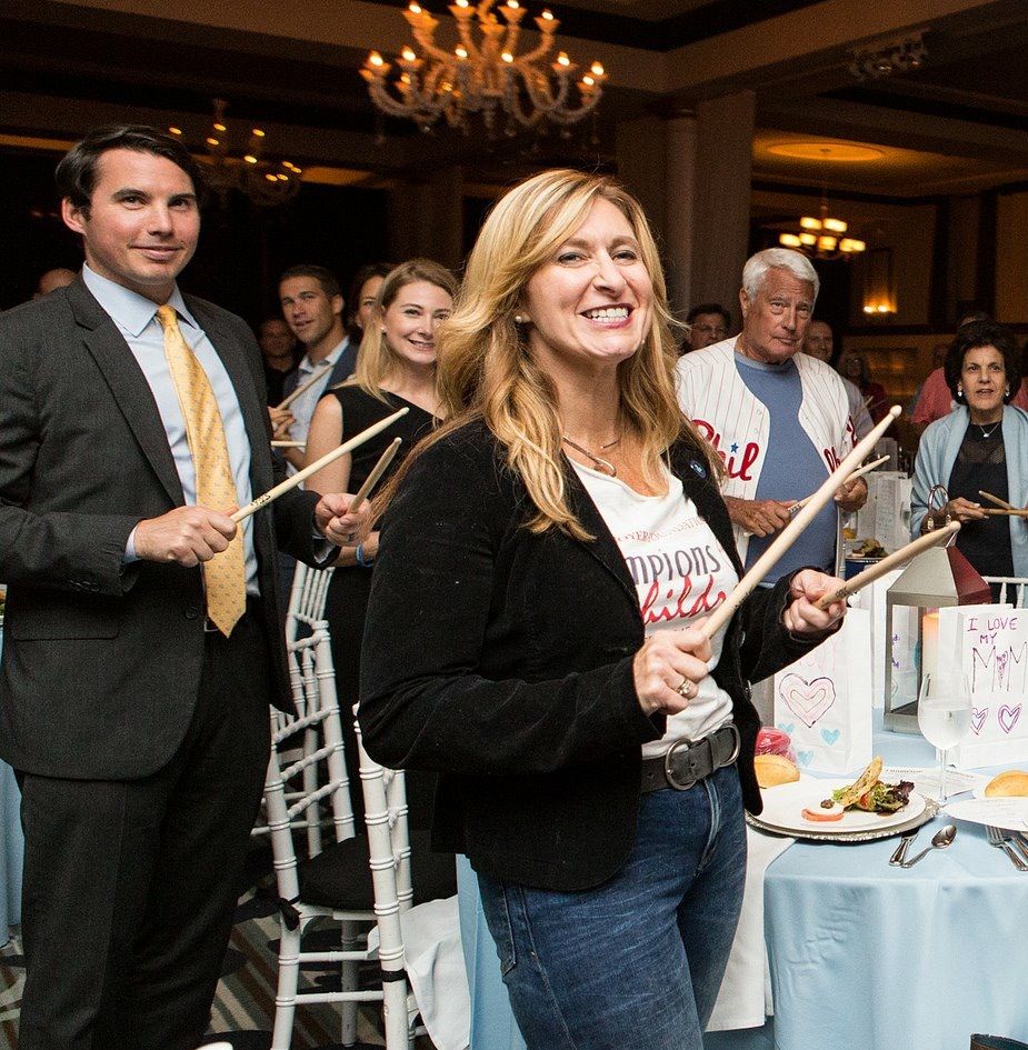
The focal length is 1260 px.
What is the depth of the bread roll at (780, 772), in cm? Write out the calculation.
Opposite edges: (755, 771), (799, 772)
Actual span parallel to the image plane ≈ 6.8 cm
Span in the image = √((799 − 755)² + (772 − 771)²) = 44 px
Depth = focal length × actual span ÷ span in the image = 1260 × 6.8 ÷ 44 = 194.7 cm
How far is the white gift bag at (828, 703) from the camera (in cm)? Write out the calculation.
Opposite edges: (852, 608), (851, 776)
Actual span parallel to the image plane ≈ 26.5 cm
Span in the image = √((852 − 851)² + (776 − 608)²) = 168 px
Depth = focal length × actual span ÷ span in the image = 1260 × 26.5 ÷ 168 = 198.8 cm
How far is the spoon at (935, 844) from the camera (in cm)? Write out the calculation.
Opposite edges: (905, 868), (956, 825)
Actual span parallel to the image plane ≈ 8.7 cm
Span in the image = √((956 − 905)² + (868 − 825)²) = 67 px
Depth = focal length × actual span ÷ span in the image = 1260 × 8.7 ÷ 67 = 163.6 cm
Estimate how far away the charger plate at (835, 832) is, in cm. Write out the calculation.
Opposite edges: (757, 832), (938, 809)
Actual span parallel to the image plane ≈ 24.5 cm
Span in the image = √((938 − 757)² + (832 − 809)²) = 182 px
Depth = focal length × actual span ÷ span in the image = 1260 × 24.5 ÷ 182 = 169.6 cm
